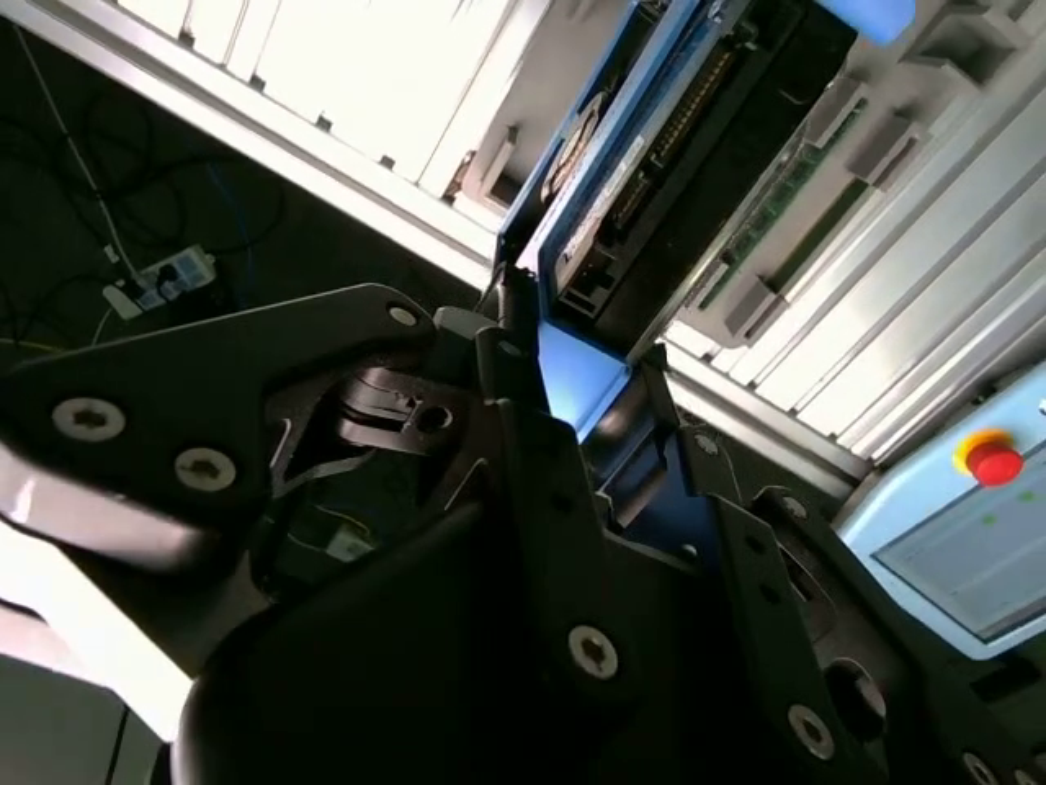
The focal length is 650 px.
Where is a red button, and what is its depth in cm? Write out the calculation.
Position in the image: (992, 462)
Edge pixels: (994, 442), (994, 484)
Size in the image = 484 - 442 = 42 px
Real size ≈ 2.7 cm
Depth = focal length · real size / size in the image = 650 · 2.7 / 42 = 41.8 cm
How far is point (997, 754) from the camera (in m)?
0.083
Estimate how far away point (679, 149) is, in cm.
12.4
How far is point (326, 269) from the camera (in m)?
1.248
